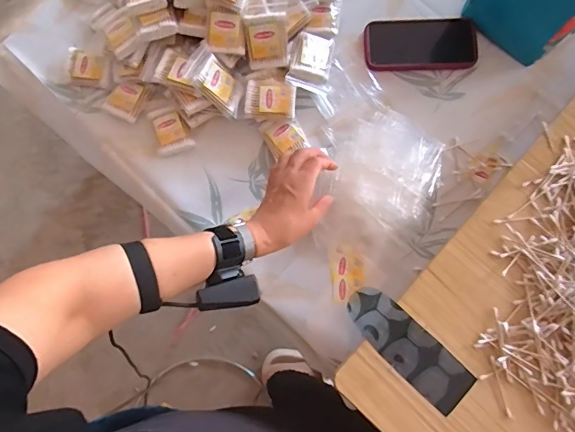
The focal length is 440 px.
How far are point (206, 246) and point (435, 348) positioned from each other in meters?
0.311

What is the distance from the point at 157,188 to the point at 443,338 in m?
0.449

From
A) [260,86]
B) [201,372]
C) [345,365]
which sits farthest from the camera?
[201,372]

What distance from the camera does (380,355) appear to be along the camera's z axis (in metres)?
0.543

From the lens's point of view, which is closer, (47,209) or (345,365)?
(345,365)

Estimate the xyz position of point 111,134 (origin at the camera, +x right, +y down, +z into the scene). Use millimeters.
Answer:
(-272, -125, 672)

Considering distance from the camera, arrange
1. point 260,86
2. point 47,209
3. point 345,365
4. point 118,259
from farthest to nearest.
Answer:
point 47,209 > point 260,86 > point 345,365 > point 118,259

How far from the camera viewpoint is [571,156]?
59.1 centimetres

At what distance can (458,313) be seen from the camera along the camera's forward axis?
0.551 metres

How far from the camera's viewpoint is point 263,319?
3.627ft

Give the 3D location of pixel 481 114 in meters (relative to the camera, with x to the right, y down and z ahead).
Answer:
(0.303, -0.158, 0.679)

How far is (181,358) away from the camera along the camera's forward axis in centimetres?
107.6

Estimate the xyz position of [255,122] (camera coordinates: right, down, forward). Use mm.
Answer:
(-49, -142, 665)

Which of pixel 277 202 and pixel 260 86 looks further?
pixel 260 86

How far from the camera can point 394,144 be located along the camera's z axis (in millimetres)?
638

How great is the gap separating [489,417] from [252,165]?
1.504ft

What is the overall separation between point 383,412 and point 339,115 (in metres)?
0.423

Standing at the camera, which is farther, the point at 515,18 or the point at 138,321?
the point at 138,321

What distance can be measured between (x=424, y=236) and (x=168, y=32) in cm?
46.7

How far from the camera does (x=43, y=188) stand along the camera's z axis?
118.1cm

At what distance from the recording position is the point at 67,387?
1081 millimetres

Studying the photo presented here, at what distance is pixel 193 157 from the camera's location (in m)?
0.660

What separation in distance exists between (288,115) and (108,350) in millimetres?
840
